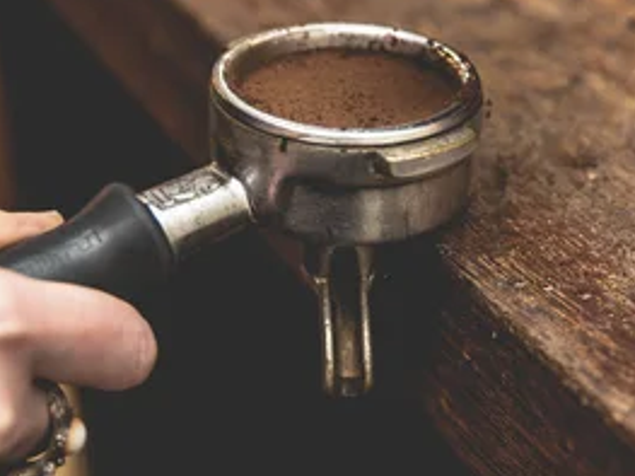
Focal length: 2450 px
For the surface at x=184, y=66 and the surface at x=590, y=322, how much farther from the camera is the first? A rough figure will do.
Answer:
16 cm
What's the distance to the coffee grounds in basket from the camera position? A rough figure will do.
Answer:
64 cm
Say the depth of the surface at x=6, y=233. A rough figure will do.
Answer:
60 cm
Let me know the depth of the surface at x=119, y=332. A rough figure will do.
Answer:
58 cm
